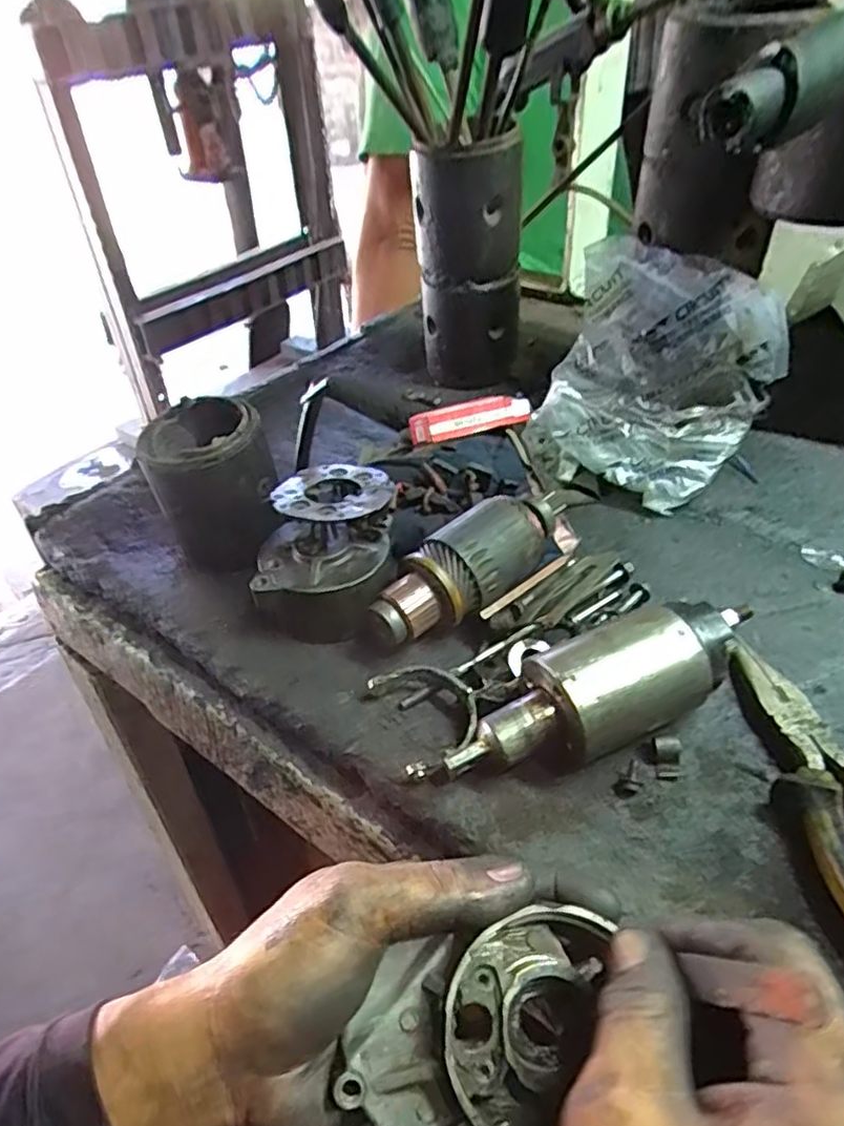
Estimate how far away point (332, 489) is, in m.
0.399
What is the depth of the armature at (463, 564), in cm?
40.1
